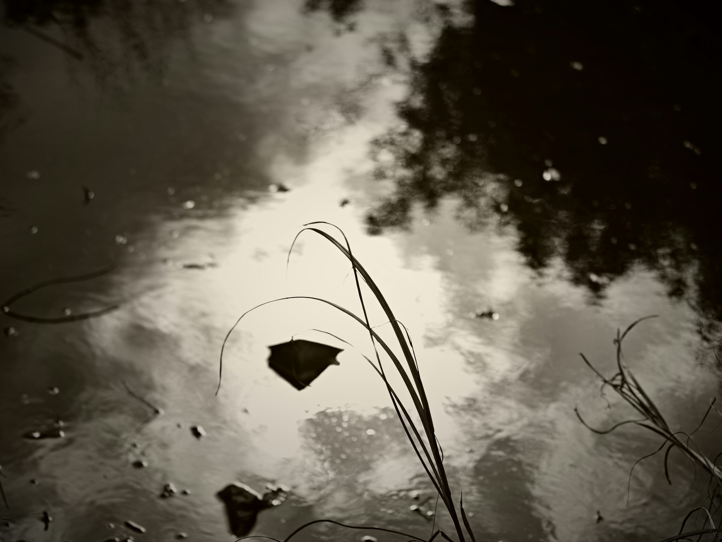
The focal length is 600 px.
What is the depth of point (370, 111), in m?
1.130
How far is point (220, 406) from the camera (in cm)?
85.9
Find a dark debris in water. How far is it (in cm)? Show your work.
Location: (302, 361)
Edge pixels: (268, 364), (341, 351)
Size in pixels = √((341 - 268)² + (364 - 351)²) = 74 px
True size ≈ 9.9 cm
Depth = focal length · true size / size in pixels = 600 · 9.9 / 74 = 80.3 cm
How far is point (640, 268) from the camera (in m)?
1.011
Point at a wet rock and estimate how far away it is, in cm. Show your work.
Location: (248, 504)
Edge pixels: (226, 514), (287, 488)
Size in pixels = √((287 - 226)² + (514 - 488)²) = 66 px
True size ≈ 8.7 cm
Depth = focal length · true size / size in pixels = 600 · 8.7 / 66 = 79.1 cm
